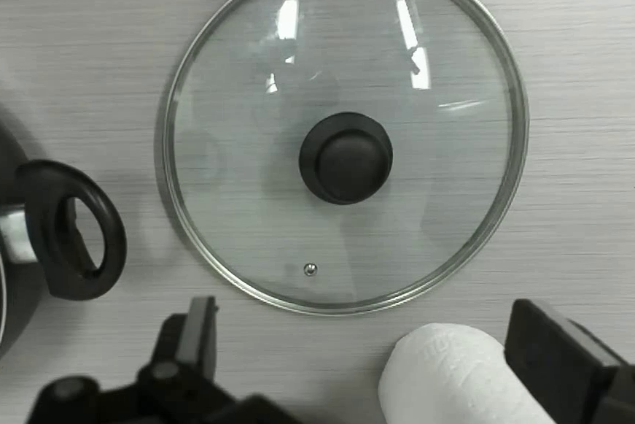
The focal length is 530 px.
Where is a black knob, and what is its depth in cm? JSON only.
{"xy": [347, 154], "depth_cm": 32.7}
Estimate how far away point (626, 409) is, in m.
0.098
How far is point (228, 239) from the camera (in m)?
0.407
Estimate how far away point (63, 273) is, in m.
0.305
